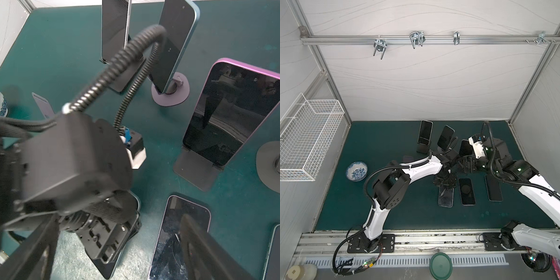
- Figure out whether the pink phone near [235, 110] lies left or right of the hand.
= right
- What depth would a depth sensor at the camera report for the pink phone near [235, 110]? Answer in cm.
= 19.1
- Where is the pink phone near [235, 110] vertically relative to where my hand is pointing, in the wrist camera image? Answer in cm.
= 2.0 up
